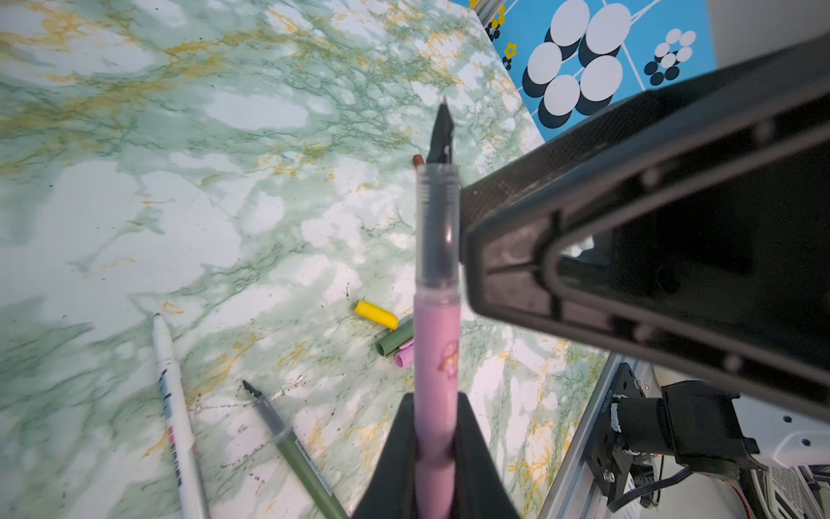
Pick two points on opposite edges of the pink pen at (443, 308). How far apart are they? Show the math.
Physical span ~ 1.1 cm
Endpoints: (414, 308), (459, 309)
Span in the image = sqrt((459 - 414)**2 + (309 - 308)**2) = 45 px
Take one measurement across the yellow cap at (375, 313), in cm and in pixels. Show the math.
Physical span ~ 4.1 cm
Endpoints: (356, 305), (398, 324)
Span in the image = sqrt((398 - 356)**2 + (324 - 305)**2) = 46 px
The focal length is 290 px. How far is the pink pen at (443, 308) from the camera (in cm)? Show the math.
Depth = focal length * physical span / span in the image = 290 * 1.1 / 45 = 7.1 cm
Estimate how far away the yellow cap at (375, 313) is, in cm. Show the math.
Depth = focal length * physical span / span in the image = 290 * 4.1 / 46 = 25.8 cm
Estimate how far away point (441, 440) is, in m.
0.073
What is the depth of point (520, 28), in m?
0.672
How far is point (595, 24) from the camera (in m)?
0.580
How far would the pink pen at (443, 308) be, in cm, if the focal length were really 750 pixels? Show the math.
Depth = focal length * physical span / span in the image = 750 * 1.1 / 45 = 18.3 cm
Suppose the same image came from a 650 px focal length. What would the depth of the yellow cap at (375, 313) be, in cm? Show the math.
Depth = focal length * physical span / span in the image = 650 * 4.1 / 46 = 57.9 cm
